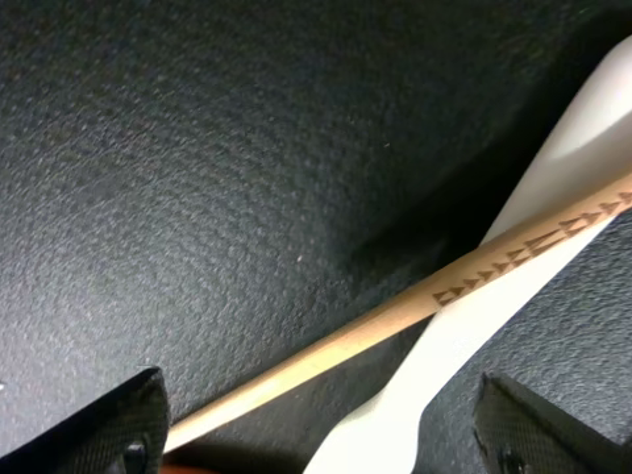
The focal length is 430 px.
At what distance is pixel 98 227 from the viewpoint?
0.14 meters

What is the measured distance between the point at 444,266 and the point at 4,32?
0.14 meters

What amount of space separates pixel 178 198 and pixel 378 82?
0.218ft

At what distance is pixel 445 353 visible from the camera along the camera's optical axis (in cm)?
11.4

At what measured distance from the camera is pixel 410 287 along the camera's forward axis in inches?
4.44

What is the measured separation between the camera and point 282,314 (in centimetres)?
13.1

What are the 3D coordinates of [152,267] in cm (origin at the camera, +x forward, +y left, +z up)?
(13.8, 5.3, -1.0)

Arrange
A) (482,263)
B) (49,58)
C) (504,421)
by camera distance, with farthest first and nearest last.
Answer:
(49,58) → (482,263) → (504,421)

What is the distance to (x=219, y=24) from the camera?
108mm

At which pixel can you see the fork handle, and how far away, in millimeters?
(537, 198), 96 millimeters

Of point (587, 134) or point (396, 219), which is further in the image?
point (396, 219)

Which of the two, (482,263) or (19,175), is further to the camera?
(19,175)

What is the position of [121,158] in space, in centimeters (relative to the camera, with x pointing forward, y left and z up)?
(12.8, 5.8, 2.3)

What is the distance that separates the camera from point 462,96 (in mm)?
99

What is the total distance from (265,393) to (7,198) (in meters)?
0.11

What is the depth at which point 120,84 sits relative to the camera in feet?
0.40

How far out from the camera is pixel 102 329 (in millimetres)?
153

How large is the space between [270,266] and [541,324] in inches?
2.98
